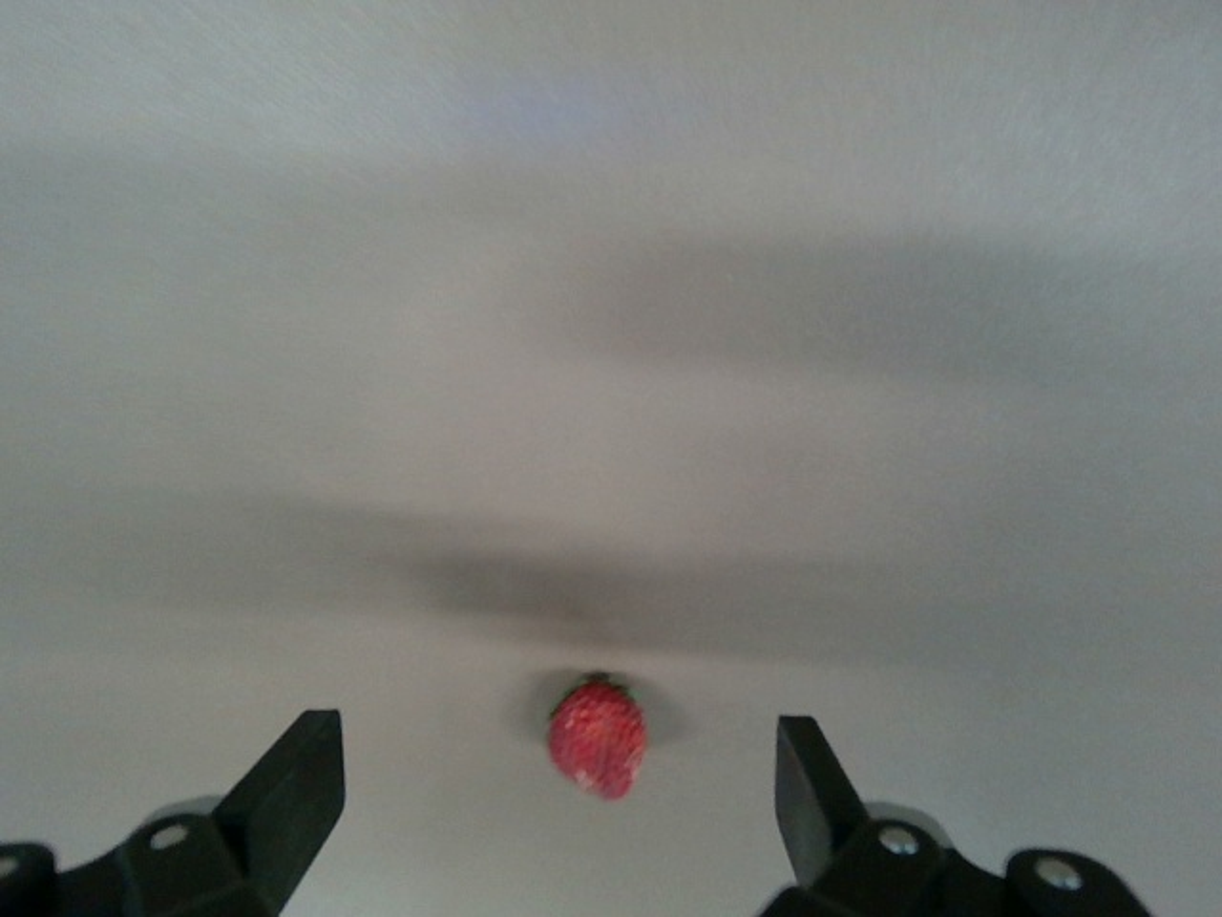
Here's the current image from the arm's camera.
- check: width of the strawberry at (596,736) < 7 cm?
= Yes
